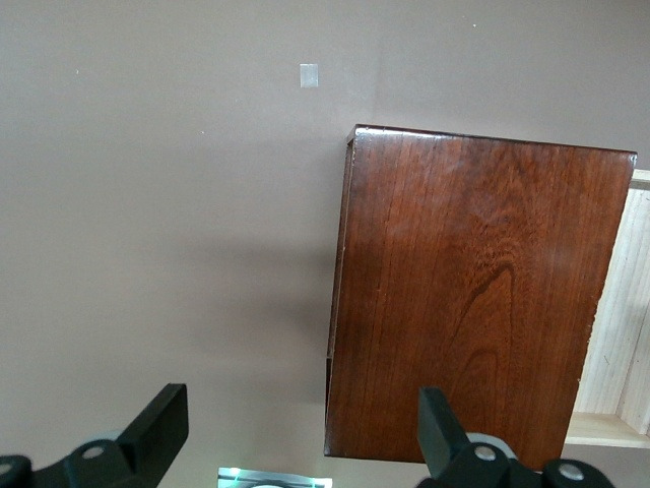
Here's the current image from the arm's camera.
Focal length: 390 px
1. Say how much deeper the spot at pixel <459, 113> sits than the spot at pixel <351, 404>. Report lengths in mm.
About 136 millimeters.
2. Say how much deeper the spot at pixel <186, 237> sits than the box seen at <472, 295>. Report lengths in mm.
About 201 millimeters.
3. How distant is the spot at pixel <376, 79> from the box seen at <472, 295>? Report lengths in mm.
The distance is about 323 millimeters.
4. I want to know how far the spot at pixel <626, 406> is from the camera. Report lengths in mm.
Around 505 millimeters.
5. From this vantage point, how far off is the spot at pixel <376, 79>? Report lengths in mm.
The spot at pixel <376, 79> sits about 534 millimeters away.
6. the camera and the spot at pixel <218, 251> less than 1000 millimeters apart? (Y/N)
Y.
